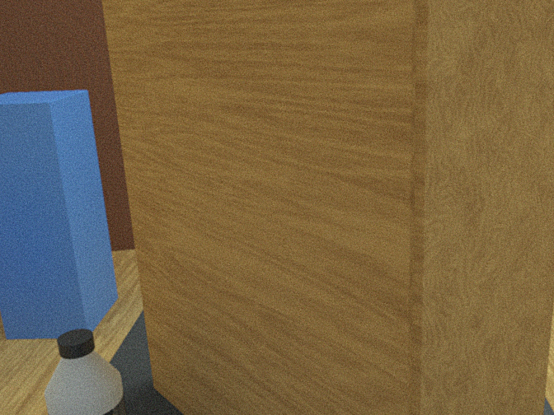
The z-distance from the camera to the bottle at (83,380) is 531 millimeters.
Looking through the camera, the surface at (526,412) is about 483 millimeters away.
The estimated distance from the surface at (255,59) to the bottle at (83,380) is 312 millimeters.
